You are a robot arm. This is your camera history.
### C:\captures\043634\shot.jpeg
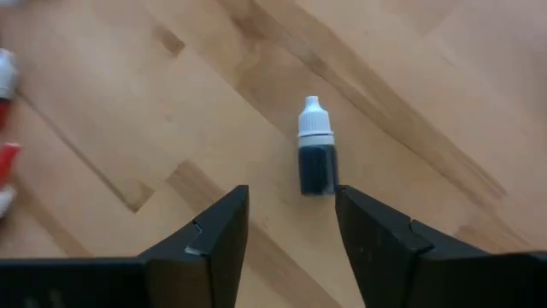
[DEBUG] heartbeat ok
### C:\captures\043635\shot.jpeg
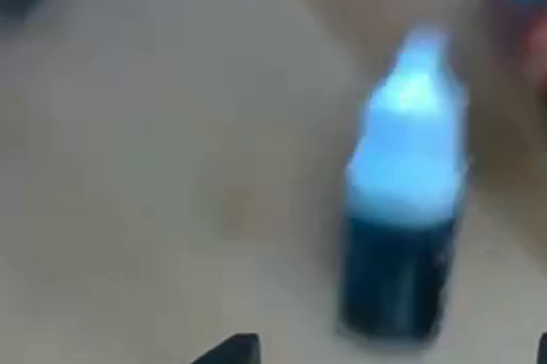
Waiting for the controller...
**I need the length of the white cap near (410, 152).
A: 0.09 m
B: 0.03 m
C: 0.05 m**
B: 0.03 m

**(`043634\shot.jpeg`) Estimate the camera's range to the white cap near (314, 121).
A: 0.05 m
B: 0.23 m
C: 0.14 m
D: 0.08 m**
C: 0.14 m

